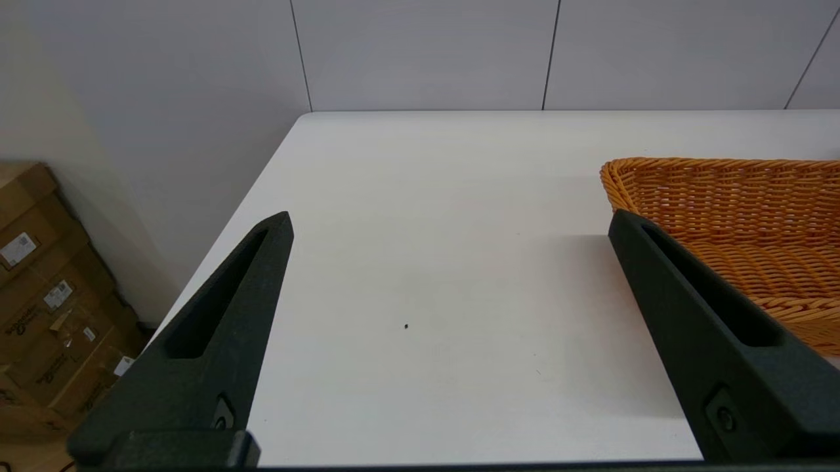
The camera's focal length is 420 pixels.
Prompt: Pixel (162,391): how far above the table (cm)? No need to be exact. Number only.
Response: 23

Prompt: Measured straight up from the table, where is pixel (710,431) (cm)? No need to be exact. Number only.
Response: 21

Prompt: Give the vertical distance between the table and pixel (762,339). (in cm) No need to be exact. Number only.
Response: 23

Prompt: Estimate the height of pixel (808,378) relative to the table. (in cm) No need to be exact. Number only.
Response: 23

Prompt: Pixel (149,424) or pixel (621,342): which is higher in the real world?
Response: pixel (149,424)

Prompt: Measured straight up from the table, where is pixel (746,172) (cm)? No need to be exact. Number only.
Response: 8

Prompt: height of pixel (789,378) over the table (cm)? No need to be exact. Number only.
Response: 23

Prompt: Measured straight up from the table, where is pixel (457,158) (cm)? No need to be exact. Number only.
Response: 0

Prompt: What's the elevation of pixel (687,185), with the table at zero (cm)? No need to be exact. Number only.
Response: 7

